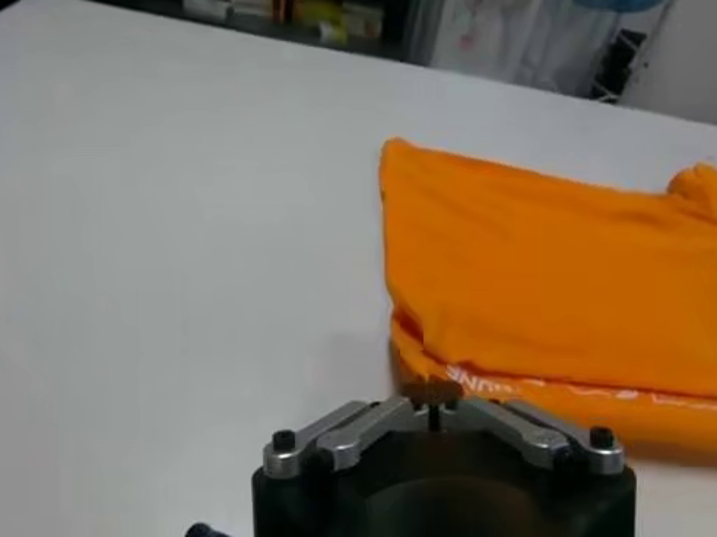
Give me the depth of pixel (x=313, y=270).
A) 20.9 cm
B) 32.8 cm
B

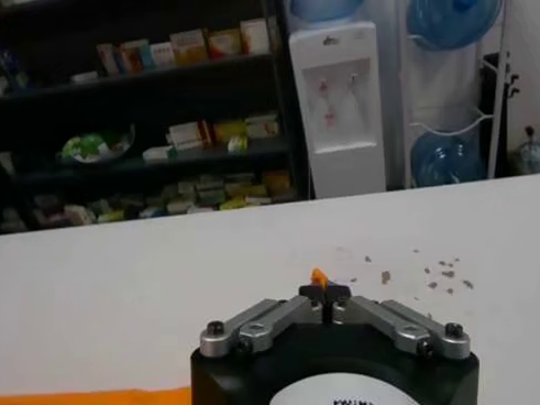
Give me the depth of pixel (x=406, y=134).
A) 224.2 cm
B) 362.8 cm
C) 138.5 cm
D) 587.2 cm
C

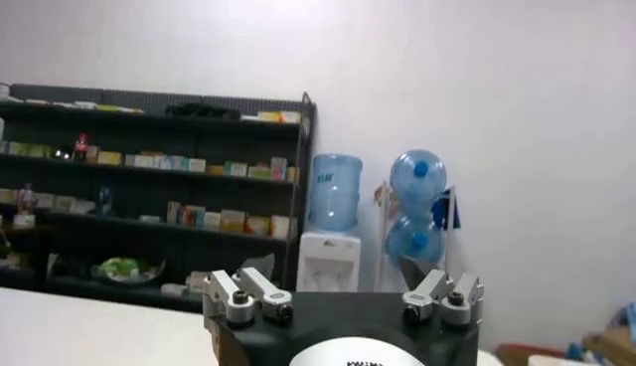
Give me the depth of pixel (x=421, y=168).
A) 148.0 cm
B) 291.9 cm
A

